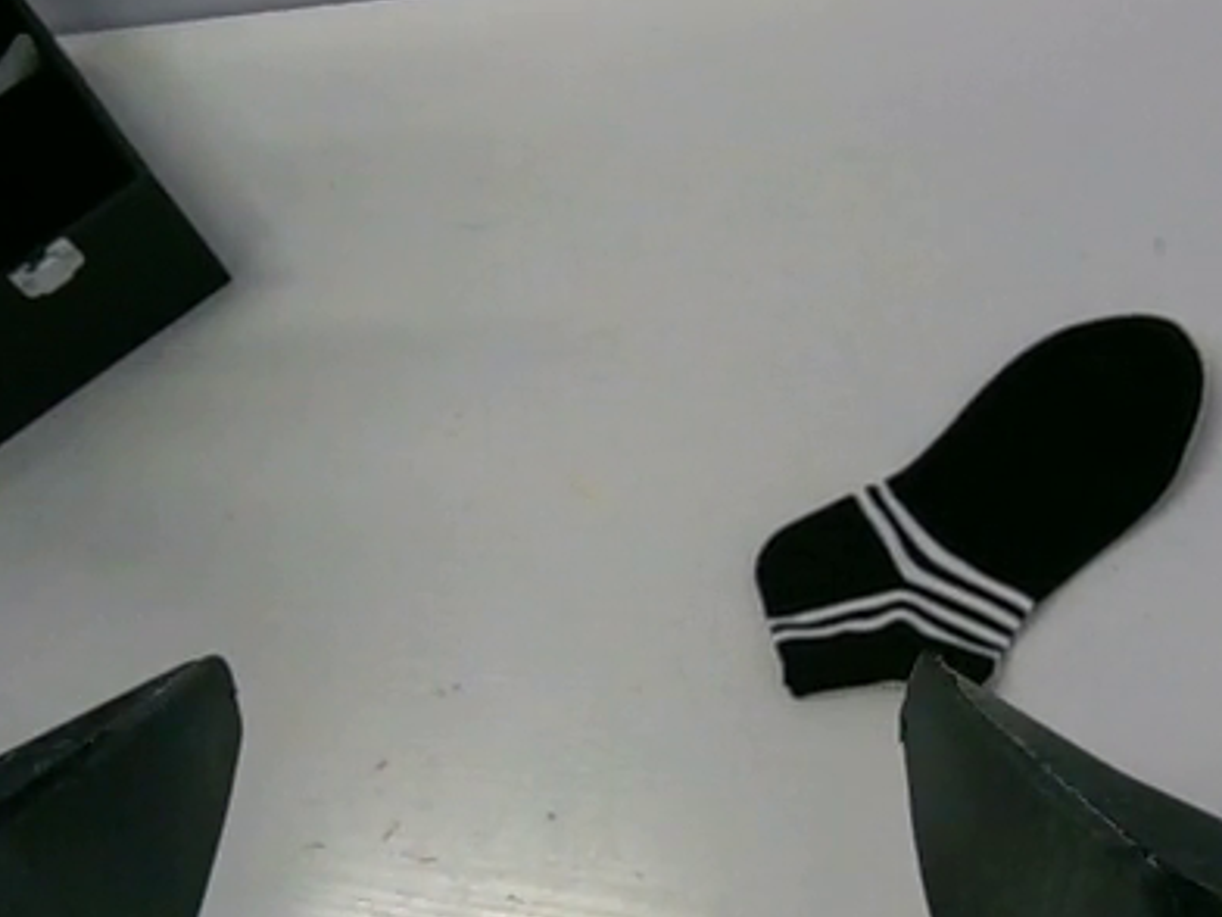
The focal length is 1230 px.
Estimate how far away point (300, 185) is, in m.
0.64
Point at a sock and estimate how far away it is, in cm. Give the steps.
Location: (939, 556)
Edge pixels: (783, 679), (1201, 374)
Span in pixels = sqrt((1201 - 783)^2 + (679 - 374)^2) = 517 px
Real span: about 19.2 cm
Distance = focal length * real span / span in pixels = 1230 * 19.2 / 517 = 45.7 cm
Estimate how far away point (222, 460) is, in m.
0.57
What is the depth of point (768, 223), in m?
0.55
